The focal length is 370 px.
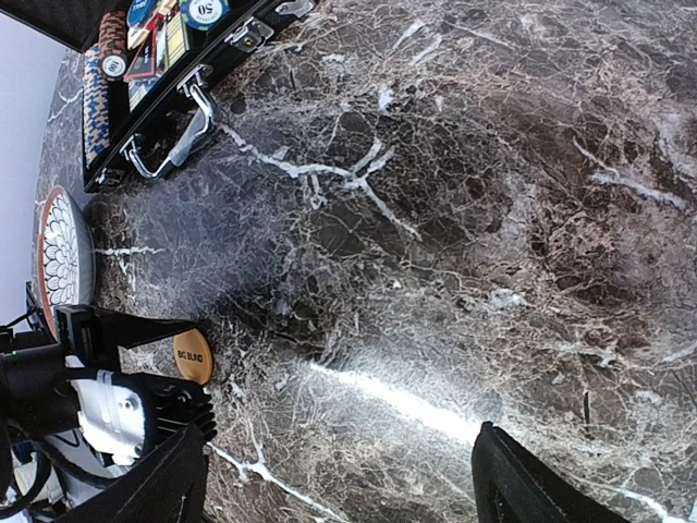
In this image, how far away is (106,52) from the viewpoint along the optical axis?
11.71 inches

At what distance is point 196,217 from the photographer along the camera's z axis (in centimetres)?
27.2

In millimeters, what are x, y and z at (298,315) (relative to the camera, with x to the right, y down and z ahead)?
(-24, 32, 224)

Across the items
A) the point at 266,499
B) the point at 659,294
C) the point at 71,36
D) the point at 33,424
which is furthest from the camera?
the point at 71,36

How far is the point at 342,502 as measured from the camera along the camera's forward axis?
213 mm

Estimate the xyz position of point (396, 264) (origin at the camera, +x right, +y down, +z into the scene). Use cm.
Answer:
(3.0, 0.1, 19.0)

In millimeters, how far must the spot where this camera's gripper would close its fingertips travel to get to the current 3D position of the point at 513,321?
107

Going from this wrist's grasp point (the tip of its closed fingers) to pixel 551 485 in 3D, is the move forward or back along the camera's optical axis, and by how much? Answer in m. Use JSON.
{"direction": "back", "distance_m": 0.034}

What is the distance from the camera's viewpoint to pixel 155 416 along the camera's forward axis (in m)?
0.15

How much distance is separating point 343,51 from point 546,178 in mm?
136

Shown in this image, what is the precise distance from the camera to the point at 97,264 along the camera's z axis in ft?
1.25

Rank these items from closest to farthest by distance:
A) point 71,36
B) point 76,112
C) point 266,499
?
point 266,499, point 71,36, point 76,112

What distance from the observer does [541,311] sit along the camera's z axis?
15.2 centimetres

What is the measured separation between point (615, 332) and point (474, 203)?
0.299 ft

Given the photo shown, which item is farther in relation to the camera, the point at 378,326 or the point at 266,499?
the point at 266,499

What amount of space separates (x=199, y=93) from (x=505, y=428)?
0.929 feet

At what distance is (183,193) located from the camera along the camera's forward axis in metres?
0.28

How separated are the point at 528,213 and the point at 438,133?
0.194ft

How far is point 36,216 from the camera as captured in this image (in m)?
0.56

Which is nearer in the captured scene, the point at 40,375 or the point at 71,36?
the point at 40,375

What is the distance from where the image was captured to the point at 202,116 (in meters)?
0.25

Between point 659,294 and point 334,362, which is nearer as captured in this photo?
point 659,294

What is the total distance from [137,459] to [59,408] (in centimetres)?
6.4

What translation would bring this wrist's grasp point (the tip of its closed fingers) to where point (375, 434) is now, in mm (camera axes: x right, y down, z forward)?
(21, 47, 106)

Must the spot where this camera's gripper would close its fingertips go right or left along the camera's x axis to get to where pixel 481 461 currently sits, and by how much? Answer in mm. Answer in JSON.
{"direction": "right", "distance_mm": 39}

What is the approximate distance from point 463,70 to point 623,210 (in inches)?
4.05

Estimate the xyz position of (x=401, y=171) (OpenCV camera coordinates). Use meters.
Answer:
(0.032, -0.046, 0.186)
